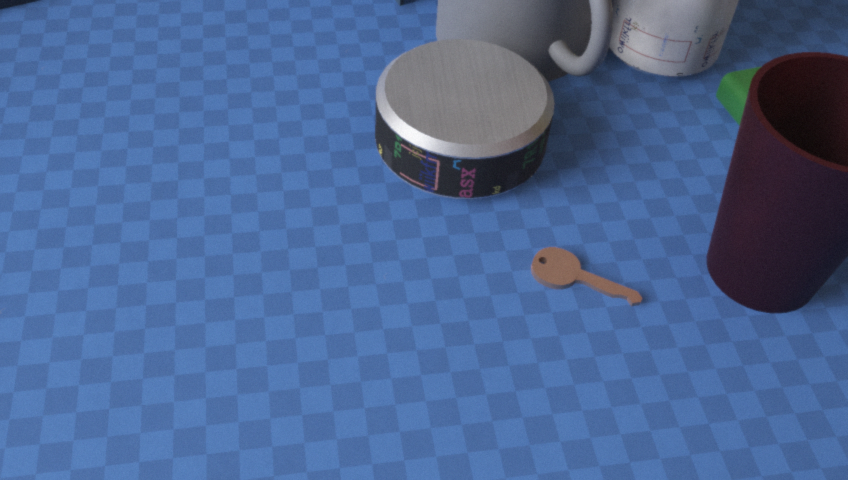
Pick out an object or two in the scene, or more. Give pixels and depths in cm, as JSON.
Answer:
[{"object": "key", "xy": [570, 273], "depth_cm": 40.7}, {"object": "cup", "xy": [785, 186], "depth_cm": 34.3}]

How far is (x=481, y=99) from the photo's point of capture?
0.432 metres

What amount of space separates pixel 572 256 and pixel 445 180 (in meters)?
0.067

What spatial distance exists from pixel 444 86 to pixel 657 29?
0.409 ft

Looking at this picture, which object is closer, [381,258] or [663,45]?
[381,258]

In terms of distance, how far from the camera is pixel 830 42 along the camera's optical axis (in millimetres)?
536

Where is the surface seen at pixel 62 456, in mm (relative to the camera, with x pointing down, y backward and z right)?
(80, -341, -133)

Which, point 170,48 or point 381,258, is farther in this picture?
point 170,48

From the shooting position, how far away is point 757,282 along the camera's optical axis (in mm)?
388

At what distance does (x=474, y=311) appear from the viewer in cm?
39.4

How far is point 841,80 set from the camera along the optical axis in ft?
1.224

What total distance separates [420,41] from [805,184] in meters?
0.246

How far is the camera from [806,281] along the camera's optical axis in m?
0.381

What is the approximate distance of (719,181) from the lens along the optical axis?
0.455 metres

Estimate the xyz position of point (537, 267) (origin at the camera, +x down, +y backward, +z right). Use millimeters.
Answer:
(12, -408, 50)

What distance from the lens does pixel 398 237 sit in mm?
420

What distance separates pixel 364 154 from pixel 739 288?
18.5cm

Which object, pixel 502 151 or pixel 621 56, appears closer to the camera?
pixel 502 151
